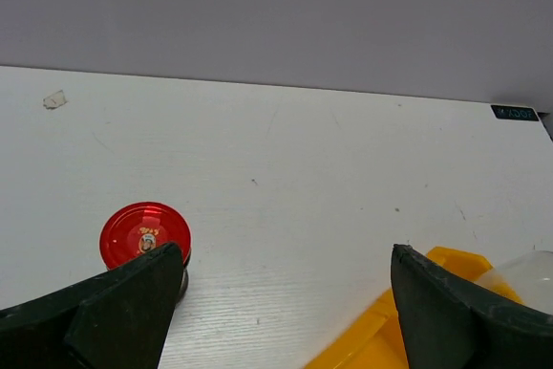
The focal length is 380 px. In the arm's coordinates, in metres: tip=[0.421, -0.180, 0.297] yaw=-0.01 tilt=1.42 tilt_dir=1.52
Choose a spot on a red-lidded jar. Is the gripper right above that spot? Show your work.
Red-lidded jar: at (145, 235)
Where the gripper would land: (212, 358)
Gap right in the image ~ -0.073 m
Gap up in the image ~ 0.064 m
Image right, in the arm's axes = (cos(yaw), sin(yaw)) = (cos(-0.01), sin(-0.01)) = (1.000, -0.010)
Image up, in the arm's axes = (-sin(yaw), cos(yaw)) = (0.010, 1.000)
Move = gap right * image right + gap up * image up = -0.073 * (1.000, -0.010) + 0.064 * (0.010, 1.000) = (-0.072, 0.065) m
Target = tip + move = (0.421, -0.180) + (-0.072, 0.065) = (0.349, -0.115) m
Distance to move = sqrt((-0.072)**2 + 0.065**2) = 0.097 m
Lined up (within 0.02 m)? 0.097 >= 0.02, so no
